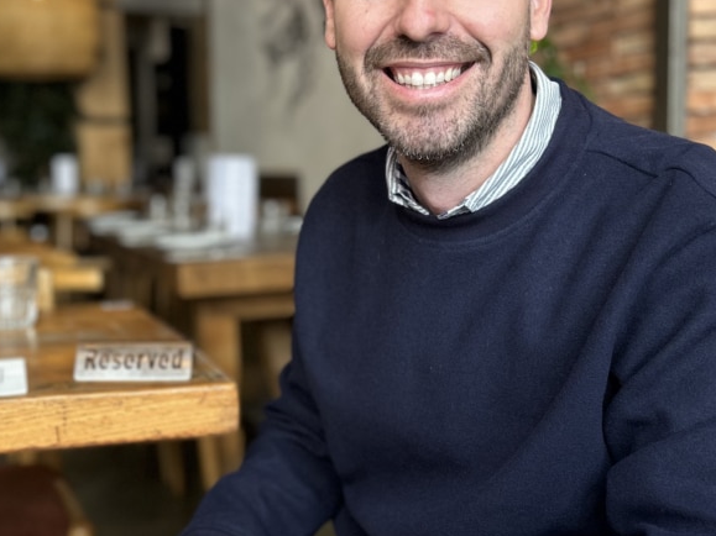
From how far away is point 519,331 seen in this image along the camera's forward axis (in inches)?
43.9

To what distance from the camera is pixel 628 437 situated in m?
1.03

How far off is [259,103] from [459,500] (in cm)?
437

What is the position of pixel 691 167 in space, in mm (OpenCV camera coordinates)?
(315, -95, 1071)

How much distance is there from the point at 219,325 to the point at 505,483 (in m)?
2.13

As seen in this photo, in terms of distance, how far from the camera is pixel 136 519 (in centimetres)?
335

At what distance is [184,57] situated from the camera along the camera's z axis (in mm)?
13534

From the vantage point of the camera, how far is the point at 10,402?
126 centimetres

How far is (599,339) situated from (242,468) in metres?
0.54

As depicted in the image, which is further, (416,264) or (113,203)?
(113,203)

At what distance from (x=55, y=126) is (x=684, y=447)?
324 inches

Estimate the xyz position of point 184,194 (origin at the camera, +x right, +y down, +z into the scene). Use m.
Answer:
(-0.68, -0.29, 4.26)

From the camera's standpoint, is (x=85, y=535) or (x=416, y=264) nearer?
(x=416, y=264)

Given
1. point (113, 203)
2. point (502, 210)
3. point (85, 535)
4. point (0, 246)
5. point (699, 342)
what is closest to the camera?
point (699, 342)

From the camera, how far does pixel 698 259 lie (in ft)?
3.30

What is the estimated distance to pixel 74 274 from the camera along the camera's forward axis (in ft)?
8.46

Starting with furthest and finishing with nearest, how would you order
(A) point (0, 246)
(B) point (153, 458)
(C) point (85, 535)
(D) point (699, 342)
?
(B) point (153, 458) → (A) point (0, 246) → (C) point (85, 535) → (D) point (699, 342)

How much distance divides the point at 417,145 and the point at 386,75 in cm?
9

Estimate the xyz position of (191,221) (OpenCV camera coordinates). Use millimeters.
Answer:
(-626, -174, 4080)

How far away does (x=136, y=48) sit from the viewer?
526 inches

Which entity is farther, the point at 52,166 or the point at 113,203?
the point at 52,166

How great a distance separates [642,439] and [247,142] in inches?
185

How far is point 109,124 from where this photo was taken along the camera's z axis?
814cm
